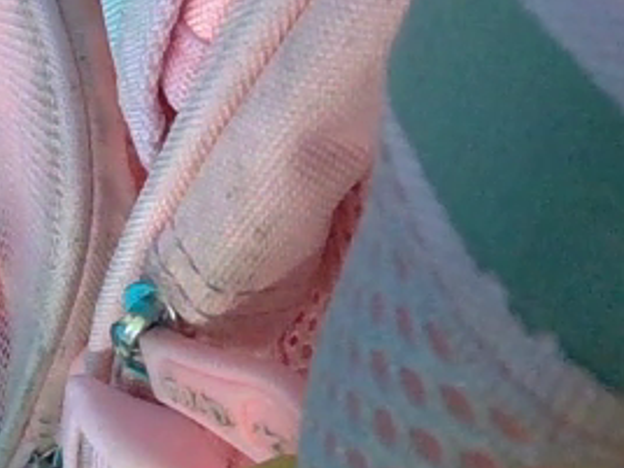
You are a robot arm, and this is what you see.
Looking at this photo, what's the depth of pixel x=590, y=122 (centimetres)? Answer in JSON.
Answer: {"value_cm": 5.1}
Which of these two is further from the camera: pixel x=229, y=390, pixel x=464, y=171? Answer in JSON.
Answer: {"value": "pixel x=229, y=390"}
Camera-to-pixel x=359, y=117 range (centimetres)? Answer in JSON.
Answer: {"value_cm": 11.6}
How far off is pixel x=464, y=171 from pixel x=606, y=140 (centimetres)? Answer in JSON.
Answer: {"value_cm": 0.9}
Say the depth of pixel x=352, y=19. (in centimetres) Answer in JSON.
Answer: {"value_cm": 10.9}
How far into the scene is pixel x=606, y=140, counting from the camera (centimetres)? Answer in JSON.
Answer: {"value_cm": 5.1}
